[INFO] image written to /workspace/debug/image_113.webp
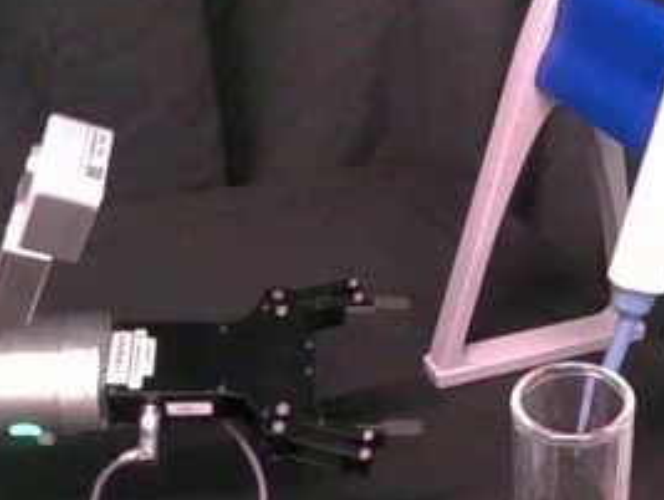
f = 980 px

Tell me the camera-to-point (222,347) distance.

about 49.5cm

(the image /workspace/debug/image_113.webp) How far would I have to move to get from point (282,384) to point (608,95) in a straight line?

about 22.3cm

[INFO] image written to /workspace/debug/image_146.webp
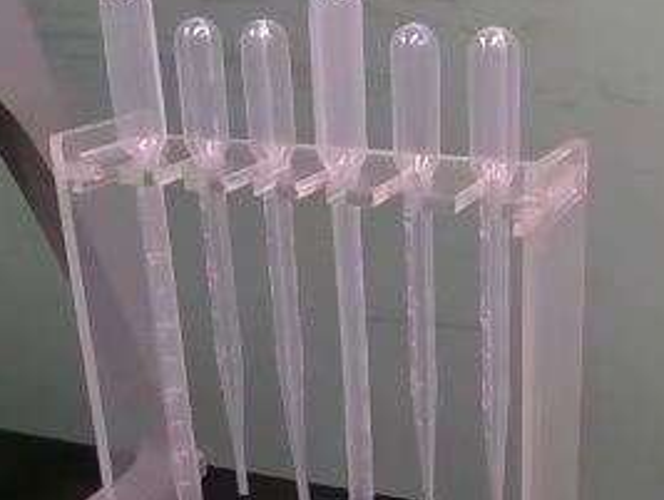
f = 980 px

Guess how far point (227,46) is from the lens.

about 73.8cm

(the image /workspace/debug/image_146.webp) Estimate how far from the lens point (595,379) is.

about 67.9cm

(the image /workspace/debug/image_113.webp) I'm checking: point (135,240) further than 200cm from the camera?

no

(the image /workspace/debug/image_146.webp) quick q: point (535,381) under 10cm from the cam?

no

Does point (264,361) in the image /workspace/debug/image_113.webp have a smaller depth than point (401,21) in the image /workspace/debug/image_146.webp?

yes

